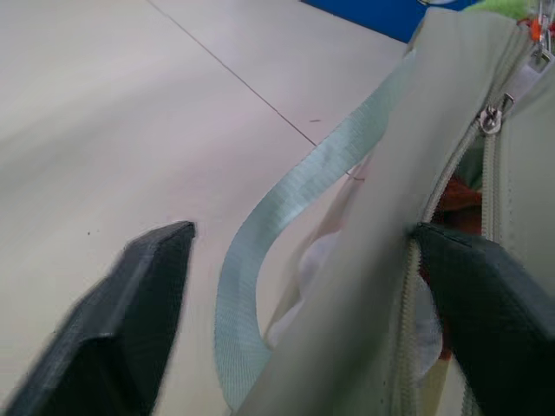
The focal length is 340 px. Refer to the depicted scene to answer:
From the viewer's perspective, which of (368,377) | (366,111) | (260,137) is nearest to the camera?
(368,377)

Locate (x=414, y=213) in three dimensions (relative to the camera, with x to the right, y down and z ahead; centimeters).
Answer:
(4.1, 0.2, 9.9)

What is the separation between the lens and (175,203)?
0.819 ft

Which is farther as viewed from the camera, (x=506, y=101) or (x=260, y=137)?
(x=260, y=137)

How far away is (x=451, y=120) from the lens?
0.347 ft

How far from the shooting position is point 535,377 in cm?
6.1

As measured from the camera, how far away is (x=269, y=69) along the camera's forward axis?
35.2 centimetres

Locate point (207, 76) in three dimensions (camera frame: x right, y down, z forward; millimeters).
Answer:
(-65, -131, 340)

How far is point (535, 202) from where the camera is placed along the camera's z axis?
3.72 inches

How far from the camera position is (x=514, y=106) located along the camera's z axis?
0.350 ft

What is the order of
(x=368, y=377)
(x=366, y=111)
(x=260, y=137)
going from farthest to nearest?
1. (x=260, y=137)
2. (x=366, y=111)
3. (x=368, y=377)

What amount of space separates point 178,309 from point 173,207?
170 millimetres

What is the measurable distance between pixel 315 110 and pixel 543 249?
257mm

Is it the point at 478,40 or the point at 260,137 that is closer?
the point at 478,40

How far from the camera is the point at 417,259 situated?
0.096 metres

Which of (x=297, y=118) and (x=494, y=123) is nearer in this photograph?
(x=494, y=123)

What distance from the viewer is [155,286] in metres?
0.072

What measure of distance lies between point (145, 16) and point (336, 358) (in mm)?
429

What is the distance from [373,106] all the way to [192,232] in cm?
8.3

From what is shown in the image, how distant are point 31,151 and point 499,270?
1.023ft

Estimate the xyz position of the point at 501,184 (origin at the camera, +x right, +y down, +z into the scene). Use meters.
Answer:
(0.068, -0.007, 0.100)

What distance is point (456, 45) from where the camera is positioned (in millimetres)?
117
